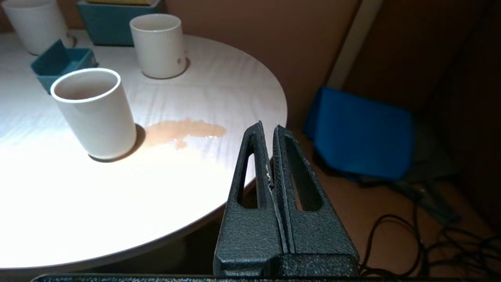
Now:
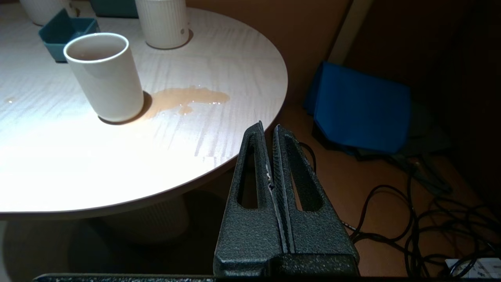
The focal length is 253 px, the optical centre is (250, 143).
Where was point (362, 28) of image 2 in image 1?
[360, 54]
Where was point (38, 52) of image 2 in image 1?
[31, 83]
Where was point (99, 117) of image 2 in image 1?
[89, 155]
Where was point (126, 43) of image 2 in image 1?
[117, 79]
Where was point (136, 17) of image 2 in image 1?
[133, 46]
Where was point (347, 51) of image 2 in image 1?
[345, 76]
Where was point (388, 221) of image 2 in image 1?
[395, 253]
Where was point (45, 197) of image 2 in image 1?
[21, 250]
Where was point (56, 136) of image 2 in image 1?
[40, 176]
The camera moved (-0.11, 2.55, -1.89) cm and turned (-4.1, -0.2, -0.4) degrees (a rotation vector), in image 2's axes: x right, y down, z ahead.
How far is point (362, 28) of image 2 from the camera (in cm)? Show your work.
Same point in image 1: (360, 54)
Lens distortion: small
With the camera's turn undone = (360, 54) rotated by (4.1, 0.2, 0.4) degrees = (365, 34)
Shift in y = 34 - 28 = 6 px, too small to triangulate
Estimated depth ≈ 72.6 cm
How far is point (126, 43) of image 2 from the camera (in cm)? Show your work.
Same point in image 1: (117, 79)
Lens distortion: small
With the camera's turn undone = (117, 79) rotated by (4.1, 0.2, 0.4) degrees = (116, 59)
Shift in y = 59 - 43 = 16 px
Pixels from centre = 59 - 143 = -84 px
Depth = (focal length * move down - pixels from centre * move ahead) / shift = (253 * 2.55 - (-84) * (-1.89)) / 16 = (645.15 - 158.76) / 16 = 486.39 / 16 = 30.4 cm
